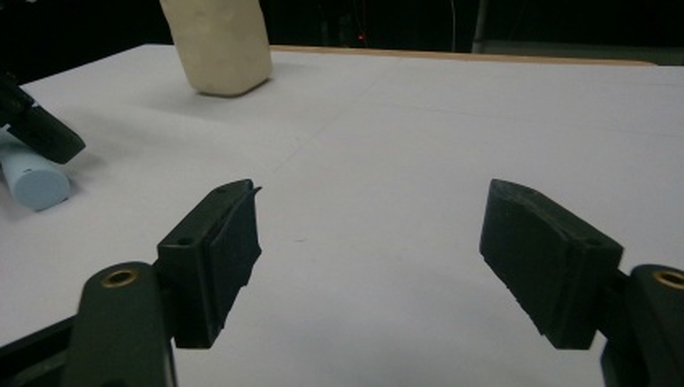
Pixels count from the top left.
**Question:** How far does point (337, 173) lie from the point of view of this shot?
A: 247 millimetres B: 72 millimetres C: 133 millimetres D: 459 millimetres
**Answer:** A

**Question:** Along the viewing direction, how far away is point (612, 203)?
A: 903 millimetres B: 92 millimetres C: 421 millimetres D: 196 millimetres
**Answer:** D

**Question:** Need depth of point (597, 224) from the camera.
A: 102 millimetres B: 333 millimetres C: 602 millimetres D: 184 millimetres
**Answer:** D

